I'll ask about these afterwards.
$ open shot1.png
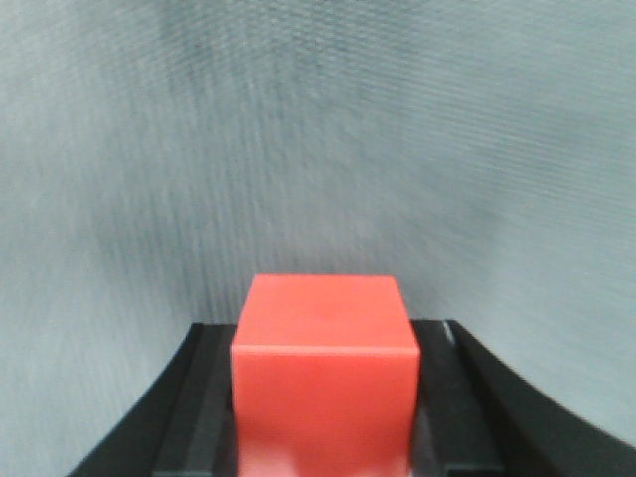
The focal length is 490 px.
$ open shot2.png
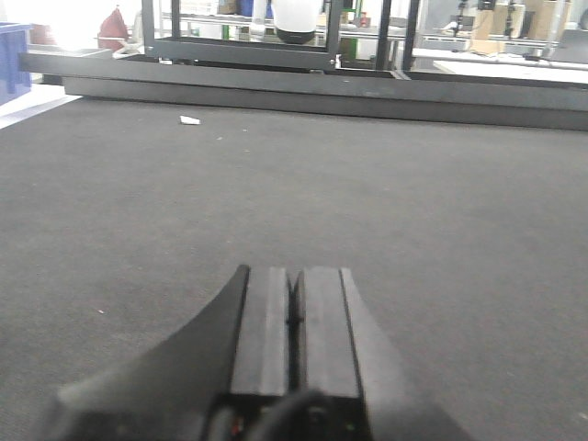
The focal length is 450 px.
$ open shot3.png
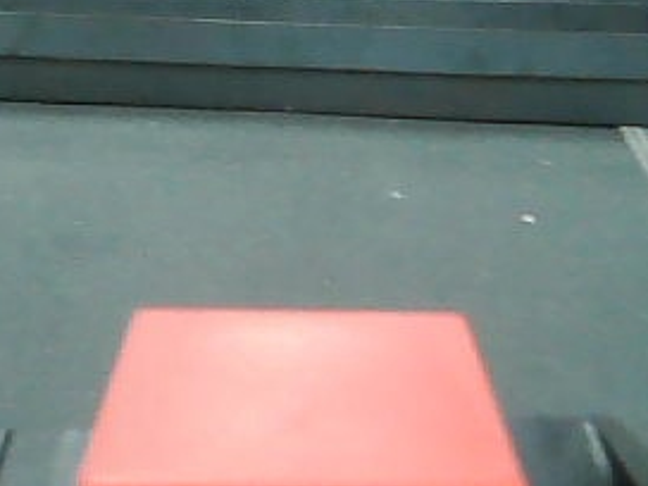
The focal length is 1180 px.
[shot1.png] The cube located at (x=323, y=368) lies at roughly 8.7 cm from the camera.
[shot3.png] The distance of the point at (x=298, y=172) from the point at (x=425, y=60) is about 17.6 cm.
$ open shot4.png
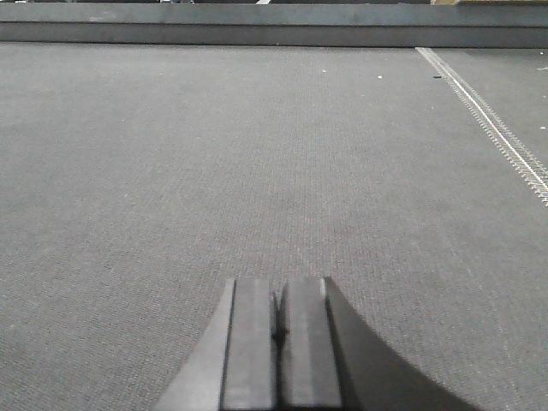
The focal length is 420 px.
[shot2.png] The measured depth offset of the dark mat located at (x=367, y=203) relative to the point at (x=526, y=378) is 24.8 cm.
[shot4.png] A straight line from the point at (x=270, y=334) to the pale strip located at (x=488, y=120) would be 52.4 cm long.
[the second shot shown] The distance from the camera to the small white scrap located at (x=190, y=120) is 82.5 cm.
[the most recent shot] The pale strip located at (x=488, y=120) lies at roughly 52.5 cm from the camera.
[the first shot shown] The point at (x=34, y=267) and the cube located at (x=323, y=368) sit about 9.7 cm from each other.
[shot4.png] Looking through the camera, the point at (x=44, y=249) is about 32.0 cm away.
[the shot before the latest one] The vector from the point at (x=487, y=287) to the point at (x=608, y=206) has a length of 16.3 cm.
